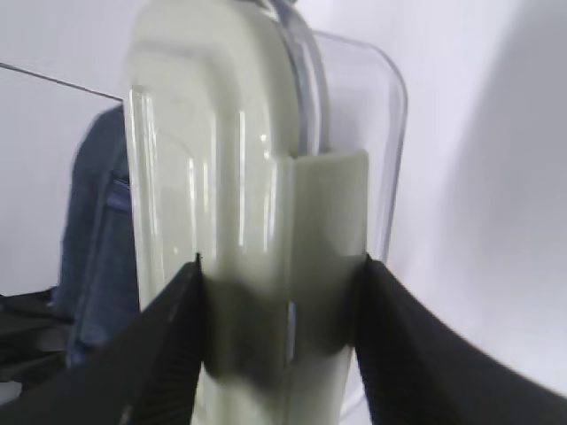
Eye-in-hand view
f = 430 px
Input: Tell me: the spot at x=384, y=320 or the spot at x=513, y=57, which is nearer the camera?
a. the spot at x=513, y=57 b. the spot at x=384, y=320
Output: b. the spot at x=384, y=320
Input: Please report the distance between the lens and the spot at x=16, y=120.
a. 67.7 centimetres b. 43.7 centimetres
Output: a. 67.7 centimetres
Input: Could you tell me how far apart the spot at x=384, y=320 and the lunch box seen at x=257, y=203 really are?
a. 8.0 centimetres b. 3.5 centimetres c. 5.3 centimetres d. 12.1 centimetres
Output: b. 3.5 centimetres
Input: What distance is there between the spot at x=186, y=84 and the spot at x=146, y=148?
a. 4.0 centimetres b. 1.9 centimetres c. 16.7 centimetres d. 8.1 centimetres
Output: a. 4.0 centimetres
